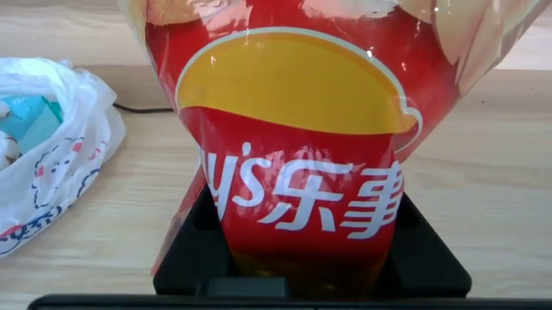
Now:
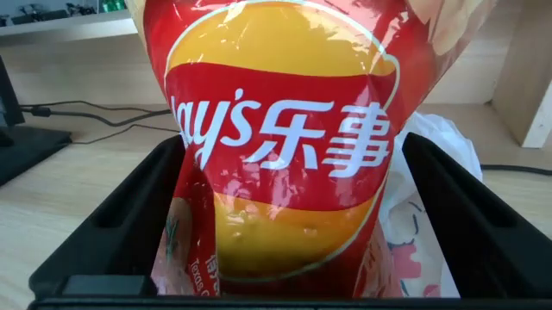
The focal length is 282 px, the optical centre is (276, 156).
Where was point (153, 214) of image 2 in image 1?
on the gripper
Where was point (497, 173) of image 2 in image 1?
[168, 114]
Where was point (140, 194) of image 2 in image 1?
on the gripper
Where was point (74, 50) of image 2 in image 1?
out of view
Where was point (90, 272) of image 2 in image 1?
on the gripper
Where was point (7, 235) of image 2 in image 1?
out of view
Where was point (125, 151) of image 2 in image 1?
out of view
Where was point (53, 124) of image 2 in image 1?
out of view
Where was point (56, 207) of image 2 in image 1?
out of view
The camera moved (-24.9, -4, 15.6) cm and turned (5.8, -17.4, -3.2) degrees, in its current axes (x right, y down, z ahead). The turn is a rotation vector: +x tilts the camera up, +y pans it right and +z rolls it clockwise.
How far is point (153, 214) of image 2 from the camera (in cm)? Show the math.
Match in image 1: it moves with the camera, so can't triangulate
Depth ≈ 8.9 cm
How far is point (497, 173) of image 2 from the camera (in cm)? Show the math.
Match in image 1: (168, 114)
Lens distortion: small
Without the rotation = (168, 114) rotated by (-5.8, 17.4, 3.2) degrees = (261, 142)
Parallax in x = 261 − 497 = -236 px
Pixels from centre = 261 − 276 = -15 px
Depth = (focal length × move right − pixels from centre × move ahead) ÷ parallax = (282 × (-24.9) − (-15) × 15.6) ÷ (-236) = (-7021.8 − (-234)) ÷ (-236) = -6787.8 ÷ (-236) = 28.8 cm
